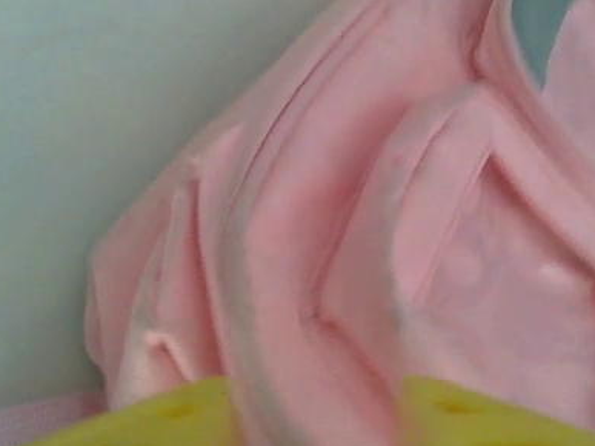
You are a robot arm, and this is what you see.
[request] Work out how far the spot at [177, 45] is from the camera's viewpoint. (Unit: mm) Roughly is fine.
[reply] 255 millimetres
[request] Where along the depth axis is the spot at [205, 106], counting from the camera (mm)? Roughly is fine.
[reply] 253 millimetres
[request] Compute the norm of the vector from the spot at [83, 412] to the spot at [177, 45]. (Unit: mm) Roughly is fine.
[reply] 149 millimetres
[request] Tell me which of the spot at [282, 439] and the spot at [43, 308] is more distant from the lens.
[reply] the spot at [43, 308]
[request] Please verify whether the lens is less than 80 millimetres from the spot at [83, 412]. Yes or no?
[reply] no
